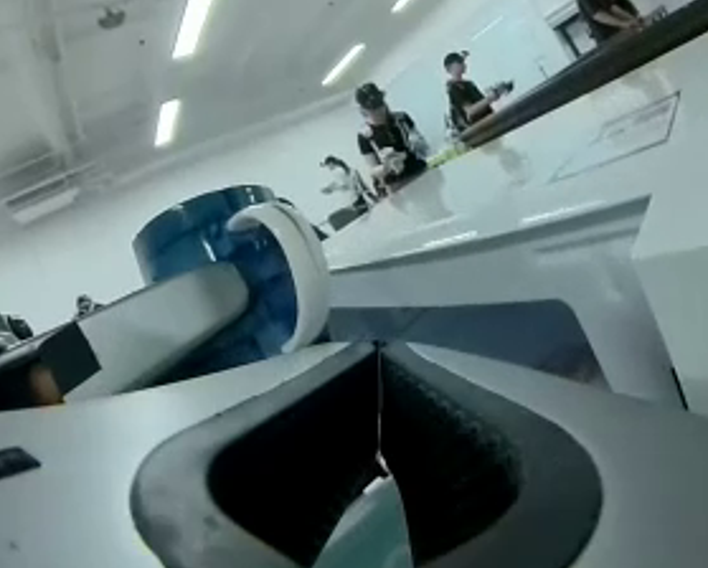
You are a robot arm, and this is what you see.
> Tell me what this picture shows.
A tilted close-up from a gripper shows its jaws in the foreground, a blue cup with a white handle just beyond them, and several people in dark caps in the background.
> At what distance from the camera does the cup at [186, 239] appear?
It's about 15.7cm away.
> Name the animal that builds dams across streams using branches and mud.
The beaver
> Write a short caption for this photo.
A gripper's view of a blue and white cup in a bright room with people working in the background.
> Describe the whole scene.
The camera looks out over a gripper's pale jaws with dark inner openings, towards a shiny blue cup with a white handle. Beyond it are glossy white surfaces and several people, some in black shirts and caps, who seem busy with their hands. The room has white walls and a high ceiling with bright strip lights, and the whole view is tilted.
